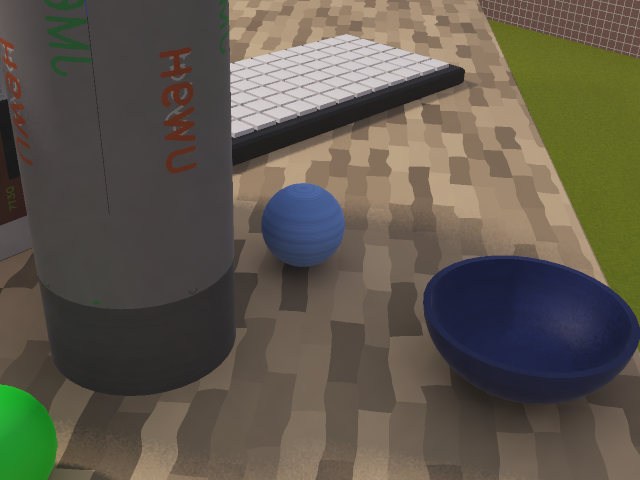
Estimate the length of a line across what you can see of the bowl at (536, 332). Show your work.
Physical span: about 7.7 cm
Edge pixels: (423, 304), (631, 356)
Span in the image = sqrt((631 - 423)^2 + (356 - 304)^2) = 214 px
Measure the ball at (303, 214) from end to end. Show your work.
Physical span: about 3.9 cm
Edge pixels: (303, 183), (303, 266)
Span in the image = 266 - 183 = 83 px
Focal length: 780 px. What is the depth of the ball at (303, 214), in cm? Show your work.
Depth = focal length * physical span / span in the image = 780 * 3.9 / 83 = 36.7 cm
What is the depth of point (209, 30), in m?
0.248
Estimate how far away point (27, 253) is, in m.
0.383
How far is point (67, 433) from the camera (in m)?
0.278
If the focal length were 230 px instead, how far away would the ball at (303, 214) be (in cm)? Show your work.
Depth = focal length * physical span / span in the image = 230 * 3.9 / 83 = 10.8 cm
